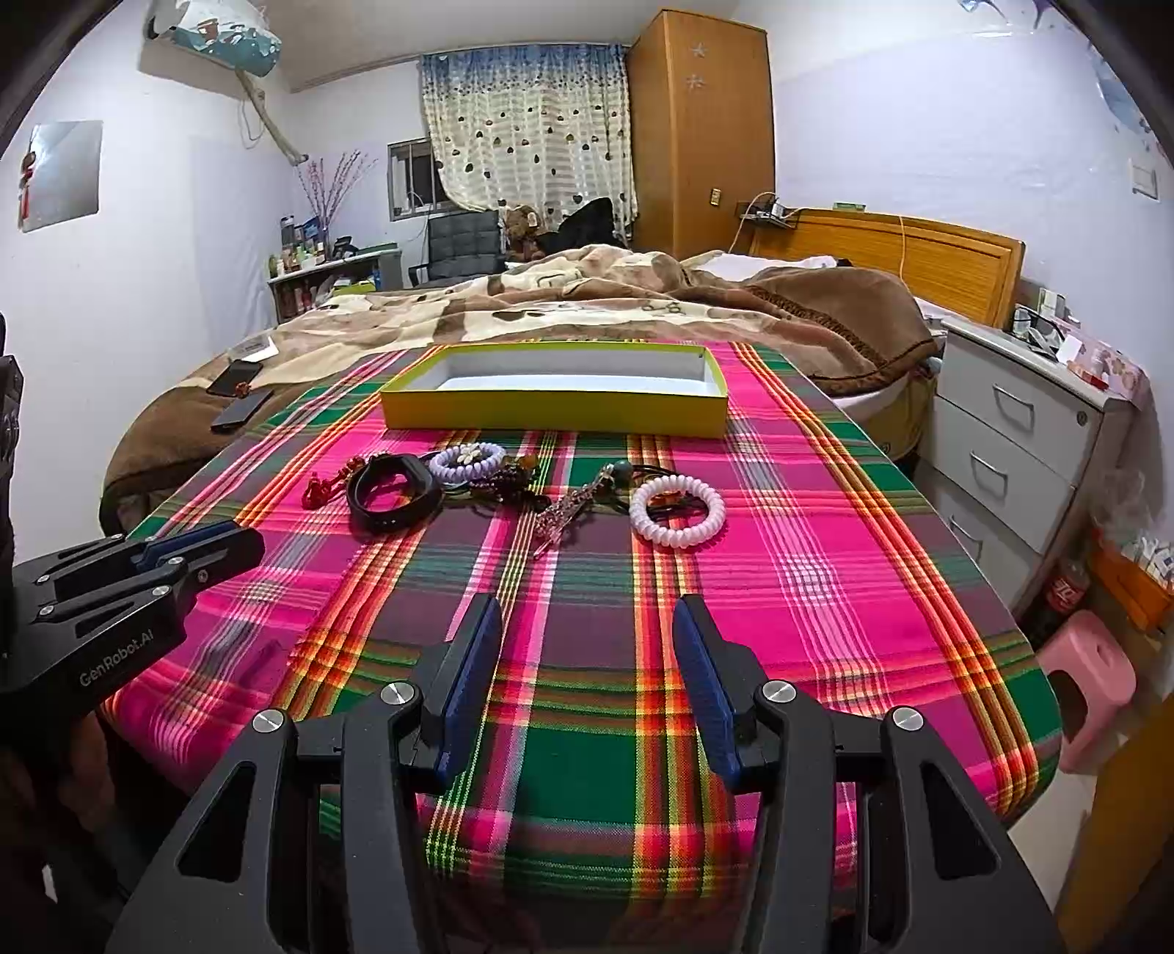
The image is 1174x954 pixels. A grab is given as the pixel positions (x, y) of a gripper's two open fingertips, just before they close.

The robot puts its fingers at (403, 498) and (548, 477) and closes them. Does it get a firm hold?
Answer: Yes

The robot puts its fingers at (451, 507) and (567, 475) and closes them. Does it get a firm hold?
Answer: Yes

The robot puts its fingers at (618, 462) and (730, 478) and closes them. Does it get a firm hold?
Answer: No

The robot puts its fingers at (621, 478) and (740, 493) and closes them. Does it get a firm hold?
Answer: No

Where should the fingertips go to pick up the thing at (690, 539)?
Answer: [[610, 508], [743, 522]]

